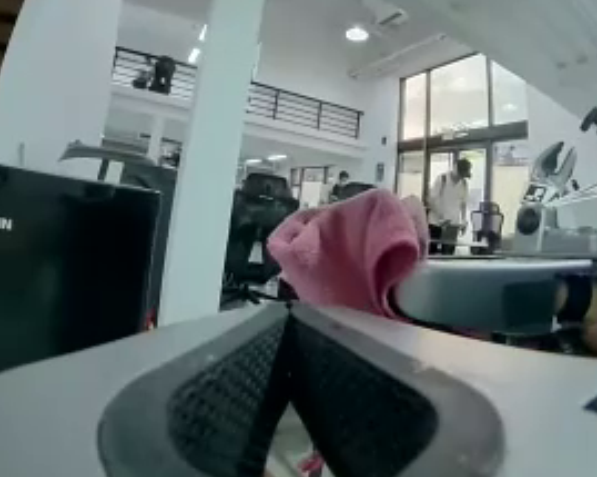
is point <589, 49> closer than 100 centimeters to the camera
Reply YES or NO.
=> NO
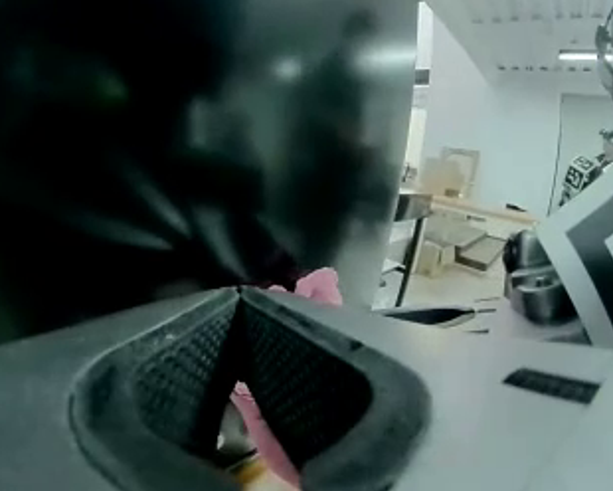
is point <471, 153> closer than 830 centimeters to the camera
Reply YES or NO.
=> YES
